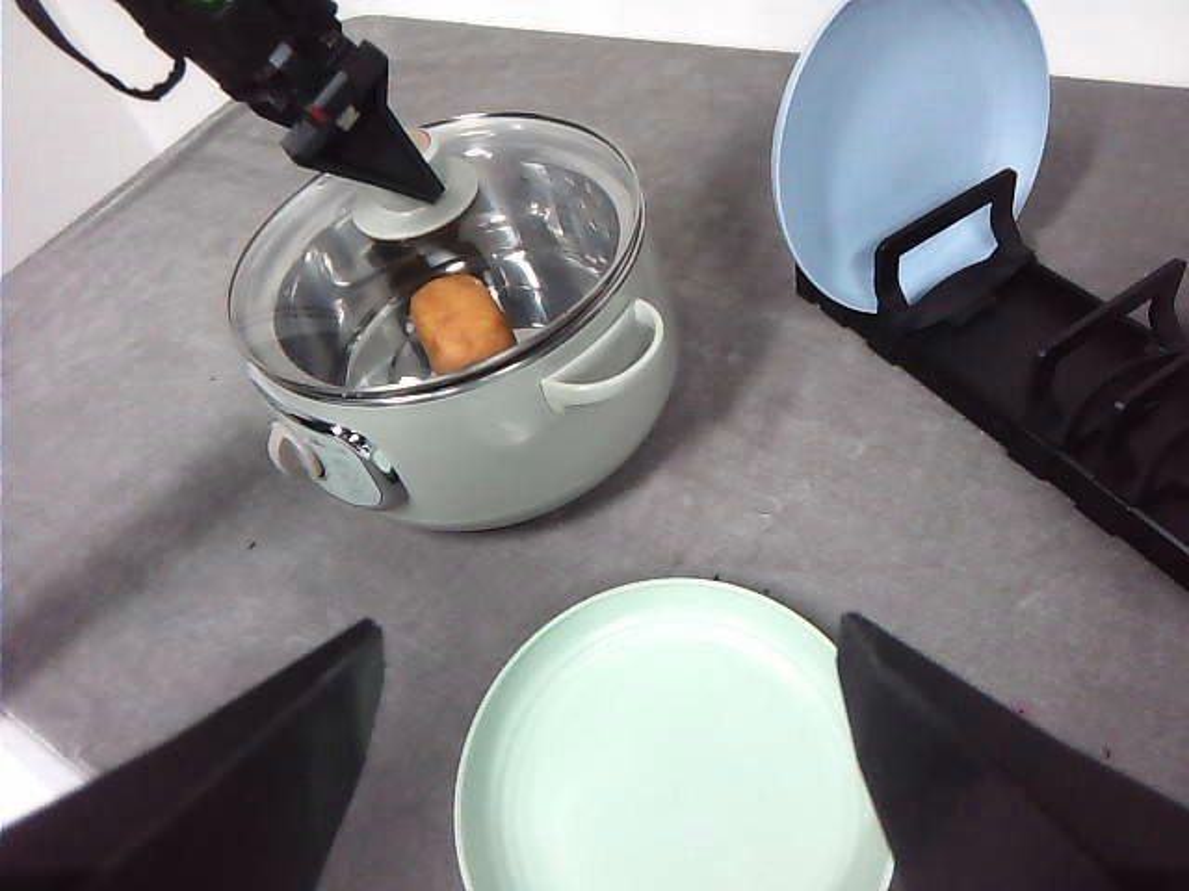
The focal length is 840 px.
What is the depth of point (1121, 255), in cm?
55.0
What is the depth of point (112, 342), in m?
0.707
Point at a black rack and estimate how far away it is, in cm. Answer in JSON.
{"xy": [1041, 361], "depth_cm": 42.4}
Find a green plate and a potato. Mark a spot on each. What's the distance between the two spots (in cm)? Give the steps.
Green plate: pixel (673, 743), depth ≈ 40.6 cm
Potato: pixel (463, 320), depth ≈ 48.8 cm
Difference in the image plane ≈ 24.5 cm
Depth difference = 48.8 - 40.6 = 8.2 cm
Total distance = sqrt(difference in the image plane^2 + depth difference^2) = sqrt(24.5^2 + 8.2^2) = 25.8 cm
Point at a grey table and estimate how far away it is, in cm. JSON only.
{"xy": [781, 485], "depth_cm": 49.2}
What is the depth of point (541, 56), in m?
0.871
